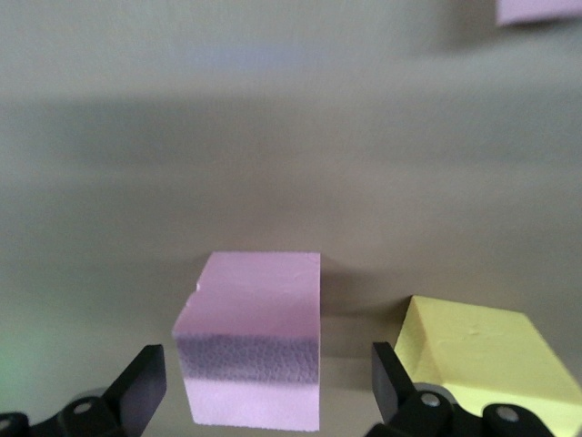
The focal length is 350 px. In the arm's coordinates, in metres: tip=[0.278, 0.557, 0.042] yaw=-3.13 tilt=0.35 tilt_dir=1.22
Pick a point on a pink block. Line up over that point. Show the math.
Pink block: pixel (252, 340)
Where the gripper would land: (269, 348)
Gap right in the image ≈ -0.003 m
Gap up in the image ≈ 0.024 m
Image right, in the arm's axes = (cos(yaw), sin(yaw)) = (cos(-3.13), sin(-3.13)) = (-1.000, -0.012)
Image up, in the arm's axes = (-sin(yaw), cos(yaw)) = (0.012, -1.000)
Move = gap right * image right + gap up * image up = -0.003 * (-1.000, -0.012) + 0.024 * (0.012, -1.000) = (0.003, -0.024) m
New position = tip + move = (0.278, 0.557) + (0.003, -0.024) = (0.281, 0.533) m
Length of the move = sqrt(0.003^2 + (-0.024)^2) = 0.024 m
Lined up to begin with (within 0.02 m)? 0.024 >= 0.02, so no
